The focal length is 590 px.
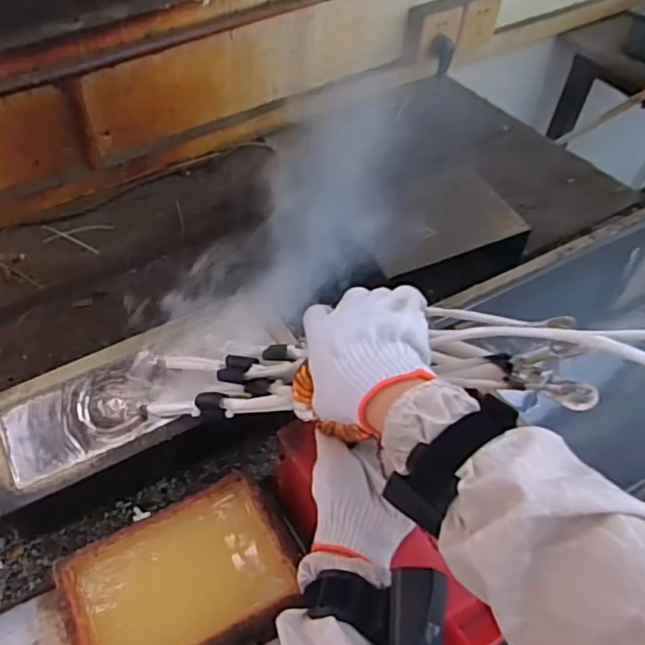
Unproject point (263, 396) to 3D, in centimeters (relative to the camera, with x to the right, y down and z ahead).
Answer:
(-5.9, 7.0, 54.6)

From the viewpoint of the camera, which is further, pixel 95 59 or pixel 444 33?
pixel 444 33

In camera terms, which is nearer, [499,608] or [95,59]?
[499,608]

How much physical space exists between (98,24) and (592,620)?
0.904 m

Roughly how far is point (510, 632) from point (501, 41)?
1385mm

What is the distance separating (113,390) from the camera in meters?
0.602

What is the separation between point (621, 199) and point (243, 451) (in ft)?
2.371

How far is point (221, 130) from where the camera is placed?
1.051 metres

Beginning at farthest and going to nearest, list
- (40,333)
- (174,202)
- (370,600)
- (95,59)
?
1. (174,202)
2. (95,59)
3. (40,333)
4. (370,600)

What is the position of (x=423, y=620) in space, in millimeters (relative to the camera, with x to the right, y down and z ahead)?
(61, 190, 376)

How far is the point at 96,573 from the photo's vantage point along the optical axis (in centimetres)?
49.8

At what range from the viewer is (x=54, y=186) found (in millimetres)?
953

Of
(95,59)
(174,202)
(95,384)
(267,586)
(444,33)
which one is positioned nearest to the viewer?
(267,586)

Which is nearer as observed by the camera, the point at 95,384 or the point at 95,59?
the point at 95,384

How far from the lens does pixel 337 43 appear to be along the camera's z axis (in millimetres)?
1084

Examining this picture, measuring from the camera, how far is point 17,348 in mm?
732

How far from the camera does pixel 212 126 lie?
1.041 meters

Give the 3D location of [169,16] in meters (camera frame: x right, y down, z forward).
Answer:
(-0.231, -0.445, 0.880)

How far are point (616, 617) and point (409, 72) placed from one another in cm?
106.5

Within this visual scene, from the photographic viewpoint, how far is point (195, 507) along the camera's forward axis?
0.545 metres

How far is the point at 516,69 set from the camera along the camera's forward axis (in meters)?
1.460

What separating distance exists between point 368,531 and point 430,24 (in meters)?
0.967

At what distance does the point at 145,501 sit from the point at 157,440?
8.8 centimetres
